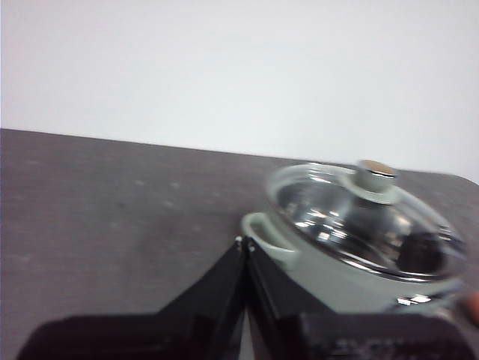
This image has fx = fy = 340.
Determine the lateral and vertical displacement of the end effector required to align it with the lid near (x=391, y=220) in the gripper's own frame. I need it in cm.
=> Right by 21 cm / down by 15 cm.
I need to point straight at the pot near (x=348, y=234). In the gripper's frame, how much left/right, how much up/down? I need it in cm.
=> Right by 15 cm / down by 18 cm.
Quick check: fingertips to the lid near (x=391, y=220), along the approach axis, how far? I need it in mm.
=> 313 mm.
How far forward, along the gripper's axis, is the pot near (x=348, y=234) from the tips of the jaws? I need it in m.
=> 0.33 m.
